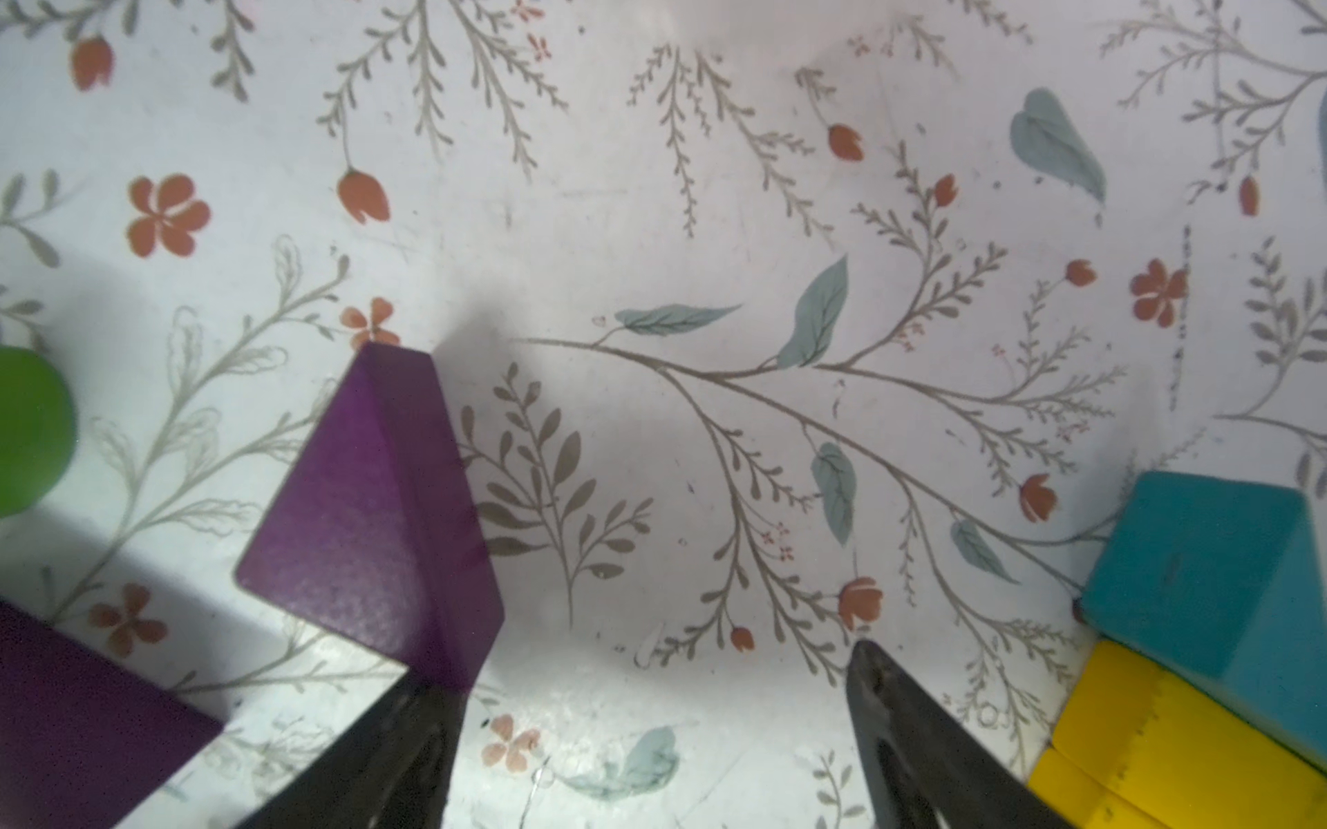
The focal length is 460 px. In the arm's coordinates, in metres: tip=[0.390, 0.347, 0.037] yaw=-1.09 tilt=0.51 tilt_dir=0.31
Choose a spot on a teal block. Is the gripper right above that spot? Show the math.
Teal block: at (1205, 585)
Where the gripper would land: (655, 640)
Gap right in the picture ≈ 0.120 m
Gap up in the picture ≈ 0.014 m
Picture right, in the arm's axes = (cos(yaw), sin(yaw)) = (cos(-1.09), sin(-1.09)) = (0.462, -0.887)
Picture up, in the arm's axes = (-sin(yaw), cos(yaw)) = (0.887, 0.462)
Move = gap right * picture right + gap up * picture up = 0.120 * (0.462, -0.887) + 0.014 * (0.887, 0.462) = (0.068, -0.100) m
Target = tip + move = (0.390, 0.347) + (0.068, -0.100) = (0.458, 0.247) m
Distance to move = sqrt(0.068^2 + (-0.100)^2) = 0.121 m
Lined up (within 0.02 m)? 0.121 >= 0.02, so no
